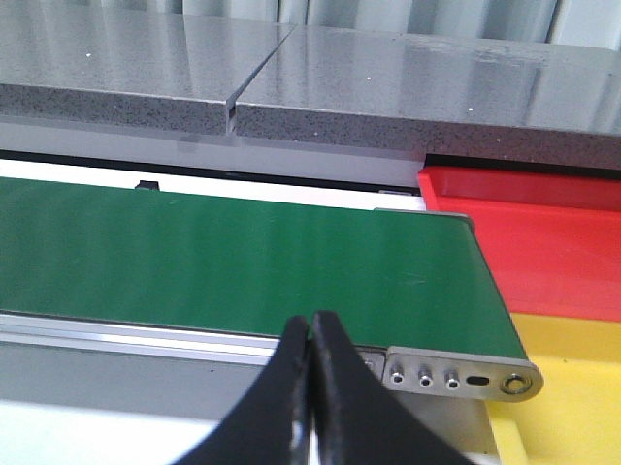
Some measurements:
**Which one is closer to the lens, the spot at (94, 213) or the spot at (381, 368), in this image? Reply in plain English.**
The spot at (381, 368) is nearer the lens.

**Distance from the spot at (381, 368) to the spot at (346, 146)? Reply in plain English.**
Approximately 12.8 inches.

**As seen in the photo, which lies farther from the camera: the spot at (348, 199) or the spot at (576, 412)? Reply in plain English.**
The spot at (348, 199) is the farther one.

